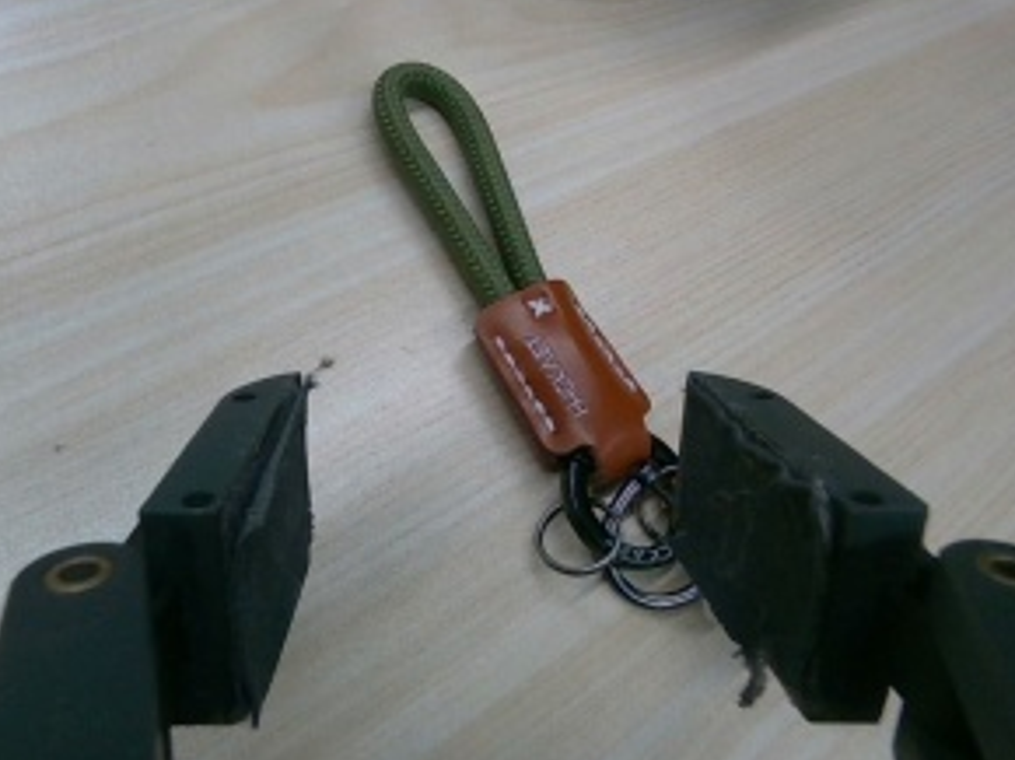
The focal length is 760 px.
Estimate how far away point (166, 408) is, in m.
0.14
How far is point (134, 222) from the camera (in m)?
0.15
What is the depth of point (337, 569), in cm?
13.4
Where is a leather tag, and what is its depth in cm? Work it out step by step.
Location: (561, 376)
Edges: (516, 293), (626, 476)
Span in the image = √((626 − 516)² + (476 − 293)²) = 214 px
Actual span ≈ 4.2 cm
Depth = focal length × actual span / span in the image = 760 × 4.2 / 214 = 14.9 cm
